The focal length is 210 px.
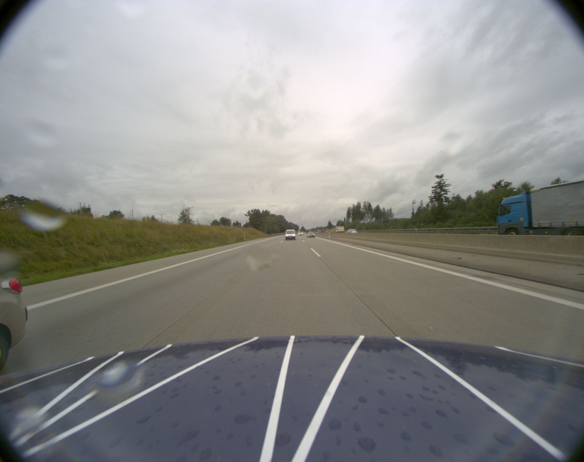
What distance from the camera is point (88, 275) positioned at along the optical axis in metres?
8.90

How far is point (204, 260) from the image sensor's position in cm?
1276

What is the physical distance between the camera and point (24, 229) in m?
11.8

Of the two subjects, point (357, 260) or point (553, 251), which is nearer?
point (553, 251)

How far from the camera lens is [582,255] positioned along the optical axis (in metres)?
6.14

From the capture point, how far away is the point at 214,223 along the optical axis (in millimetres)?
43377

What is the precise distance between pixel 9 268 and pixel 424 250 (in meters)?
15.9

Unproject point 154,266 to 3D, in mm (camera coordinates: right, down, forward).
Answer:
(-7493, 1783, 11121)

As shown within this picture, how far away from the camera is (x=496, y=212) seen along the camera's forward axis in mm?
51109

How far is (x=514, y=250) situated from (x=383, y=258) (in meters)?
5.00

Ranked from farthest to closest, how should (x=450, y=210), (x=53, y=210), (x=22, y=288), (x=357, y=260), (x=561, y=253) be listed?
(x=450, y=210) > (x=53, y=210) > (x=357, y=260) > (x=561, y=253) > (x=22, y=288)

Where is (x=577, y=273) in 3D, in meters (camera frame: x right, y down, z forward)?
(8.28, 1.17, 5.96)

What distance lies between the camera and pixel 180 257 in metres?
15.0

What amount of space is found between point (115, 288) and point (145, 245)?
14539 millimetres

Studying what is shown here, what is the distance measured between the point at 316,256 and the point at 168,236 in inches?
756

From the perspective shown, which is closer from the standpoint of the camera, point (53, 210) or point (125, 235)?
point (53, 210)

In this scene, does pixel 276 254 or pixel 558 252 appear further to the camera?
pixel 276 254

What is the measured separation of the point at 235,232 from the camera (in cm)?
5143

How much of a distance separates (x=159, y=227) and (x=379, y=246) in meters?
24.6

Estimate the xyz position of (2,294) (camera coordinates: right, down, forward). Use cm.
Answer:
(-333, 70, 235)

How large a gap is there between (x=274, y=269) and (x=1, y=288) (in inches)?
287

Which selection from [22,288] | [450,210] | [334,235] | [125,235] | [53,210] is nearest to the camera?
[22,288]

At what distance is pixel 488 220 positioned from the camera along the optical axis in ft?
165
